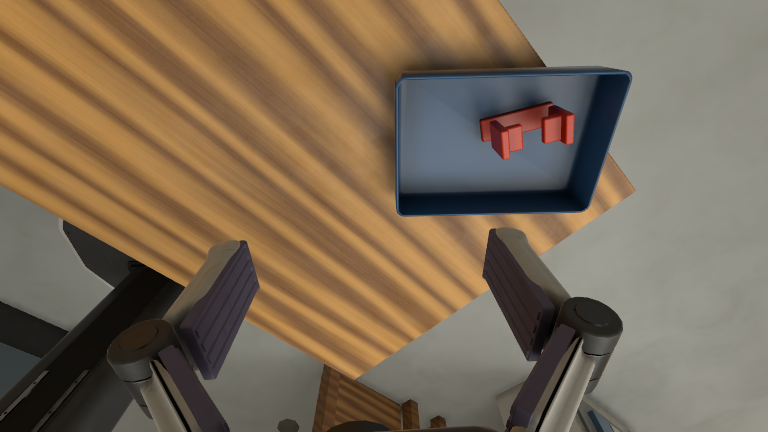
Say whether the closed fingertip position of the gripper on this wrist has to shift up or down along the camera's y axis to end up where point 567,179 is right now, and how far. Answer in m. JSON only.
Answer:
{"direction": "up", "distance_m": 0.062}

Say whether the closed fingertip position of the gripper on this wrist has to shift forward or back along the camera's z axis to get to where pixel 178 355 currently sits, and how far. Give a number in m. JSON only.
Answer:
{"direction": "back", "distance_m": 0.053}

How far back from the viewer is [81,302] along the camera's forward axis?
1.439m

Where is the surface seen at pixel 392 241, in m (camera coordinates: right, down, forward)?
(0.012, 0.036, 0.451)

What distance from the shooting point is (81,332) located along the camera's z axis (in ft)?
2.547

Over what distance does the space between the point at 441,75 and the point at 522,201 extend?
0.610 ft

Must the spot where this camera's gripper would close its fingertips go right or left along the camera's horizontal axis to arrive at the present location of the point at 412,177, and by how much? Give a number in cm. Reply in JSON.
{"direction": "right", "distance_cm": 4.1}

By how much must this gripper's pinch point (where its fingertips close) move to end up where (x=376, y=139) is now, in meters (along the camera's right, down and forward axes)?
(-0.003, -0.107, 0.243)

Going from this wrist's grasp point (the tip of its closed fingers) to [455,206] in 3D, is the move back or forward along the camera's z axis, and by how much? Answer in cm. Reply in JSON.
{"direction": "forward", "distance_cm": 25.1}

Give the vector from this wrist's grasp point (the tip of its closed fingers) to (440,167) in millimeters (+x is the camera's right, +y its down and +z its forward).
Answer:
(74, -76, 257)

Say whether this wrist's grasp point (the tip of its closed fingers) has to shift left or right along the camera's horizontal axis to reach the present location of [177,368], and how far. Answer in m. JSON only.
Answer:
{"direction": "left", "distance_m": 0.045}

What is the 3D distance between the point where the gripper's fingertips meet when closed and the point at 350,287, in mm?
373

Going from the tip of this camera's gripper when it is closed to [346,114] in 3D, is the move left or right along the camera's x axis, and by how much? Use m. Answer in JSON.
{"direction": "left", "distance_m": 0.037}

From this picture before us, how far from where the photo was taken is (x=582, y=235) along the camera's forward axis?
126.5cm

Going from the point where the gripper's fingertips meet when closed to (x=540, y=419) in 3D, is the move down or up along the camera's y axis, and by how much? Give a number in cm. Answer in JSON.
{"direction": "down", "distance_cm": 2.5}

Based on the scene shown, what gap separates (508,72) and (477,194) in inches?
5.90

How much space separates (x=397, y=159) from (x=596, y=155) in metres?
0.216

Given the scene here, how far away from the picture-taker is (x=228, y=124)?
368 mm

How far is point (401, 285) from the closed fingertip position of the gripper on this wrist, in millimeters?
369

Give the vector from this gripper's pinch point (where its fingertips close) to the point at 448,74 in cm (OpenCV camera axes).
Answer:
(6.6, -15.0, 16.8)
